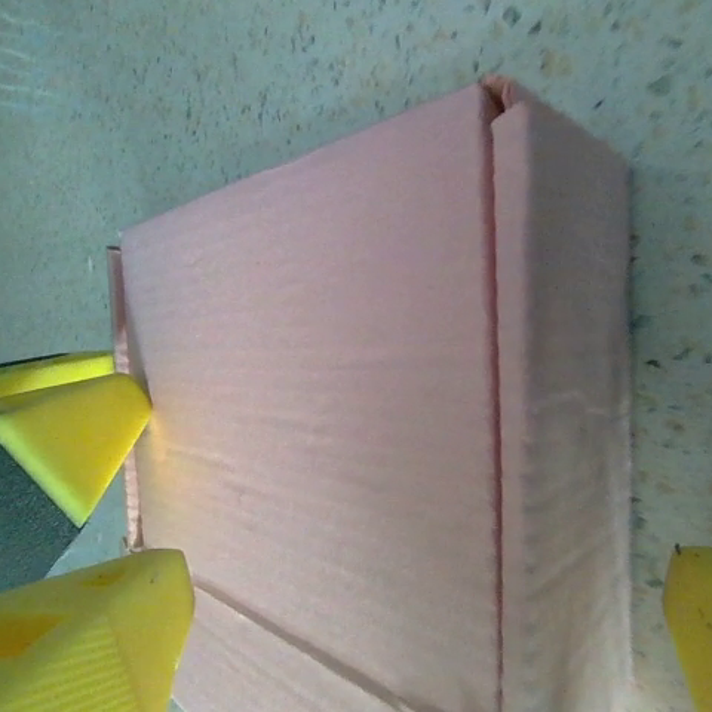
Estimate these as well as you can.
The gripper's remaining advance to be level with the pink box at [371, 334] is 2.3cm.
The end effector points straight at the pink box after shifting 0.9cm left and 3.2cm up.
